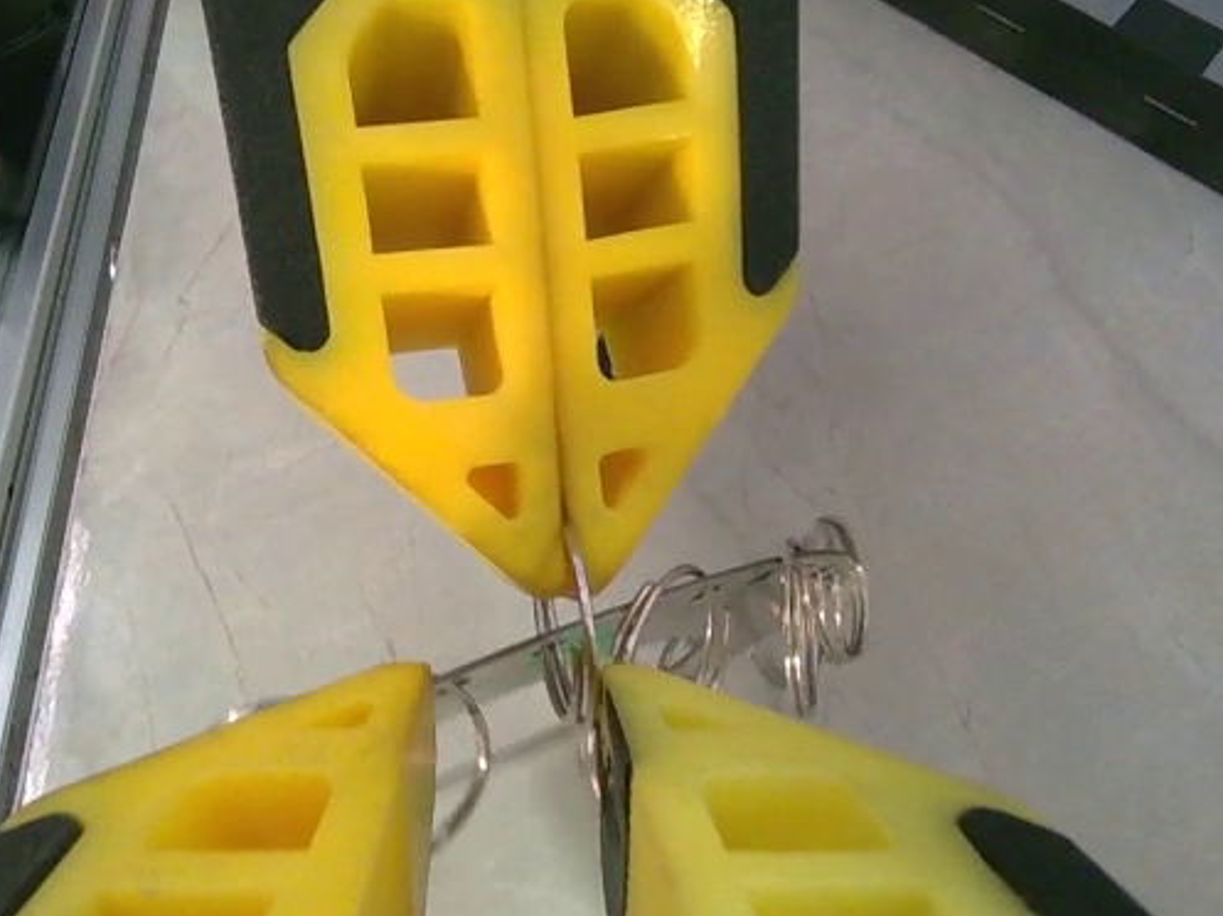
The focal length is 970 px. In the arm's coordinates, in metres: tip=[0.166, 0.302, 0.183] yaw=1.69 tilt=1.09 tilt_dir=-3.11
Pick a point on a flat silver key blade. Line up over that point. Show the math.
Flat silver key blade: at (700, 619)
Where the gripper would land: (409, 910)
Offset right in the image: about 0.078 m
Offset up in the image: about 0.072 m
Image right, in the arm's axes = (cos(yaw), sin(yaw)) = (cos(1.69), sin(1.69)) = (-0.119, 0.993)
Image up, in the arm's axes = (-sin(yaw), cos(yaw)) = (-0.993, -0.119)
Move = offset right * image right + offset up * image up = 0.078 * (-0.119, 0.993) + 0.072 * (-0.993, -0.119) = (-0.081, 0.069) m
Goal = tip + move = (0.166, 0.302) + (-0.081, 0.069) = (0.085, 0.371) m
Distance to move = sqrt((-0.081)^2 + 0.069^2) = 0.106 m
Lined up before the move (within 0.02 m)? 0.106 >= 0.02, so no
